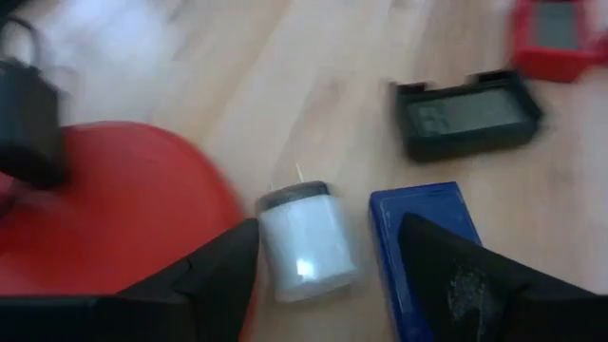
Comparing the point at x=368, y=312 with the point at x=238, y=40, the object at greater depth is the point at x=238, y=40.
Comparing the point at x=221, y=95 with the point at x=509, y=234, the object at greater depth is the point at x=221, y=95.
Comparing the point at x=136, y=105 with the point at x=273, y=201, the object at greater depth is the point at x=136, y=105.
The vector from the point at x=221, y=95 to the point at x=238, y=40 has a length of 4.8 centimeters.
From where the picture was taken, the point at x=21, y=162 is about 10.7 centimeters away.
The estimated distance from the point at x=273, y=201 to the point at x=136, y=105 is 12.5 centimeters.
Going straight from the point at x=21, y=162 to the point at x=368, y=312 covers 13.5 centimeters.
